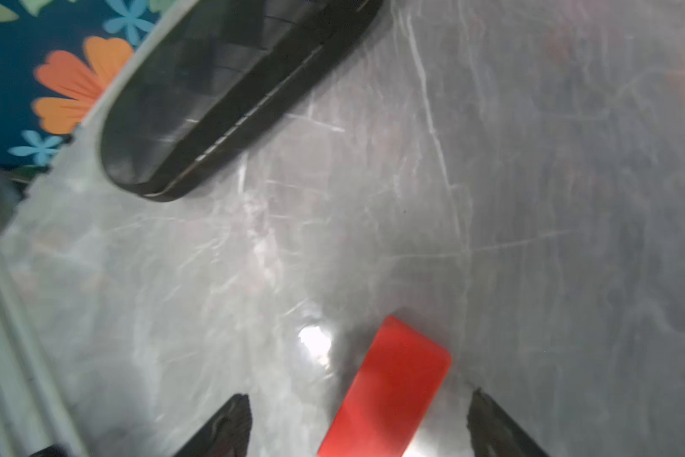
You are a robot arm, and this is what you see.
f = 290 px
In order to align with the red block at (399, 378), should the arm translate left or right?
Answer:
Right!
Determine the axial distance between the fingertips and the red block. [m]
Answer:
About 0.015 m along the axis.
